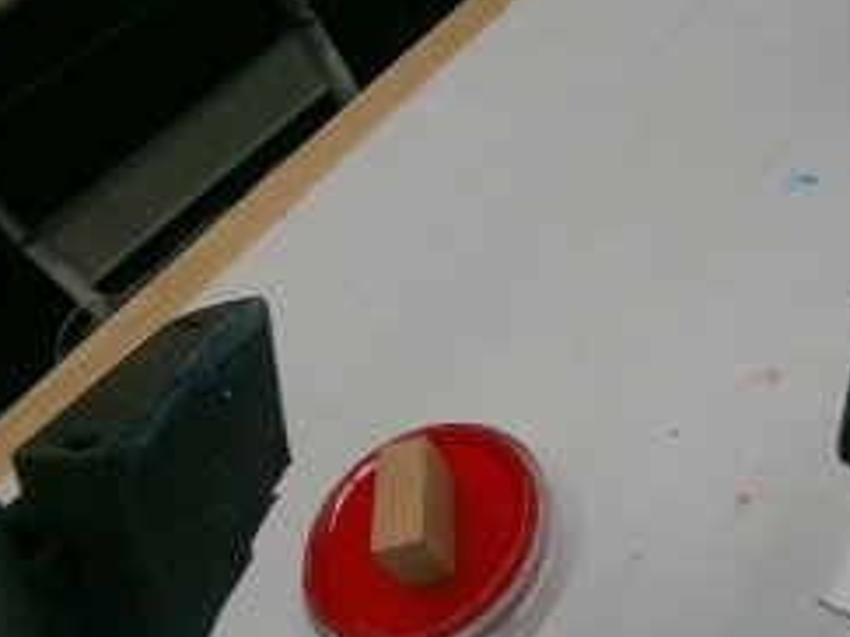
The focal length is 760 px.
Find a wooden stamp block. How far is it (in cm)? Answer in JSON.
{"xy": [414, 509], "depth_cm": 20.0}
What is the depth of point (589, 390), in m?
0.256
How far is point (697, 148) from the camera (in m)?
0.320
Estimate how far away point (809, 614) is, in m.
0.184
